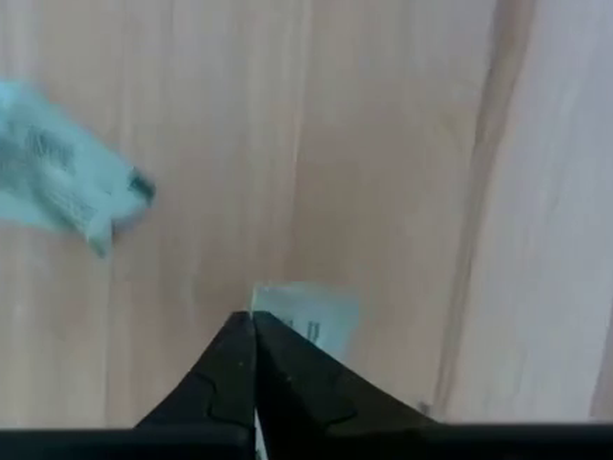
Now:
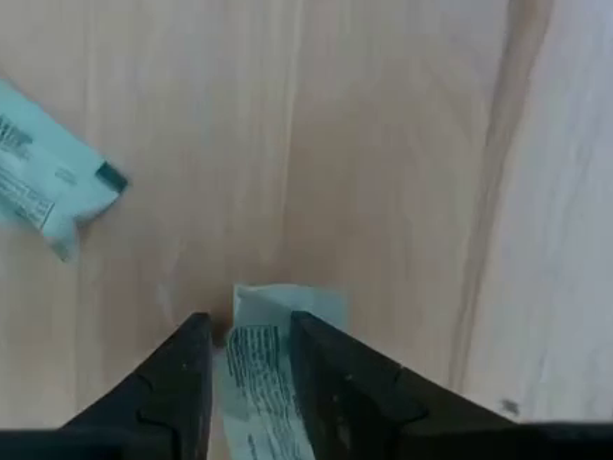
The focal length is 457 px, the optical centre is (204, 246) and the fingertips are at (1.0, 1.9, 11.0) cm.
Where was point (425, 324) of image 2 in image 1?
[419, 319]
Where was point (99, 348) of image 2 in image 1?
[127, 341]
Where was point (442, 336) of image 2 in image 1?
[434, 331]
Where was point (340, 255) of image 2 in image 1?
[343, 257]
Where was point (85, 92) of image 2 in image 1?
[120, 112]
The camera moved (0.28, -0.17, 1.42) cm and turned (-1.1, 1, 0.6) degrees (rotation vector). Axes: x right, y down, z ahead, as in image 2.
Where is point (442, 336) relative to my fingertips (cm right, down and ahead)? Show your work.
In image 1: (434, 331)
Lens distortion: small, but the parallax is too slight for a reliable depth
Depth ≈ 11.1 cm
Right of the camera = (x - centre x) · depth / focal length = (442 - 204) · 11.1 / 457 = 5.8 cm
Down from the camera = (y - centre y) · depth / focal length = (336 - 246) · 11.1 / 457 = 2.2 cm
From the fingertips = (right, down, depth) - fingertips = (5.8, 2.2, 11.1) - (1.0, 1.9, 11.0) = (4.8, 0.3, 0.1) cm
Between the fingers? maybe
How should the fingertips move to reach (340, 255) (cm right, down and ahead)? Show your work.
In image 1: (343, 257)
Lens distortion: small
Without the rotation = (343, 257) rotated by (1.1, -1, -0.6) degrees = (334, 247)
Shift in y = 247 - 255 = -8 px, too small to triangulate
Depth ≈ 10.7 cm
Right of the camera = (x - centre x) · depth / focal length = (340 - 204) · 10.7 / 457 = 3.2 cm
Down from the camera = (y - centre y) · depth / focal length = (255 - 246) · 10.7 / 457 = 0.2 cm
From the fingertips = (right, down, depth) - fingertips = (3.2, 0.2, 10.7) - (1.0, 1.9, 11.0) = (2.2, -1.7, -0.3) cm
Between the fingers? maybe
